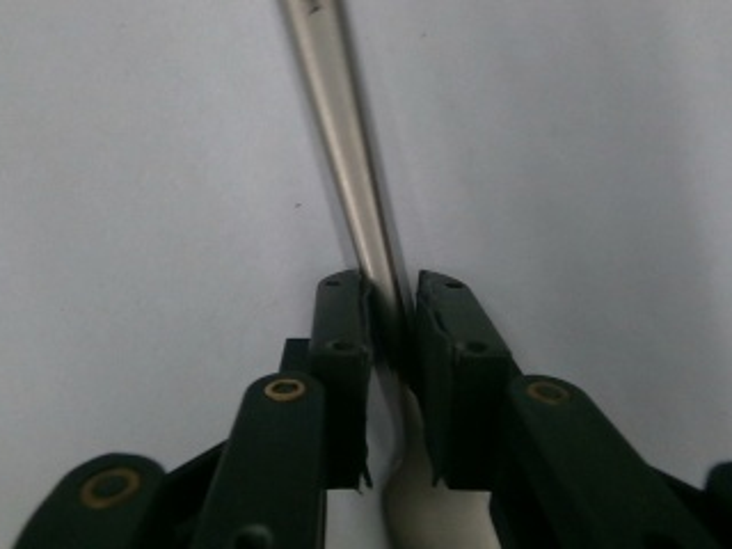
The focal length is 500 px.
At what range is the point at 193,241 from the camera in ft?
0.343

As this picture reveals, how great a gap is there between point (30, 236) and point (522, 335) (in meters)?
0.109

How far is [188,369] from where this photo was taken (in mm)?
107

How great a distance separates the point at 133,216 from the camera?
0.103 meters

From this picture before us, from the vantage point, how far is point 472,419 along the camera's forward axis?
0.072 m

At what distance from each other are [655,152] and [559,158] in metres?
0.021

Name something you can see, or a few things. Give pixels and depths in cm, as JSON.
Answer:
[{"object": "shiny handle", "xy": [339, 126], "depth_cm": 10.4}]

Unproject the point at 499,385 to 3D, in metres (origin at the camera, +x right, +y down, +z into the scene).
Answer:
(0.019, 0.015, 0.070)

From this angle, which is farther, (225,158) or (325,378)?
(225,158)

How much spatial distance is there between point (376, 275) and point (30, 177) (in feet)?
0.252

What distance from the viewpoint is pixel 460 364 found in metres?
0.070

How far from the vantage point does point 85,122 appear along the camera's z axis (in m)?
0.101

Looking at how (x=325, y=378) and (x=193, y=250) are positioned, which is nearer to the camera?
(x=325, y=378)

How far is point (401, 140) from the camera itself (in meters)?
0.106

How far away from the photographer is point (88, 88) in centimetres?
10.1

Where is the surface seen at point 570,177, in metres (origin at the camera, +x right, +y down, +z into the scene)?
(0.044, -0.021, 0.109)

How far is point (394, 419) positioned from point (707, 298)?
7.5 centimetres
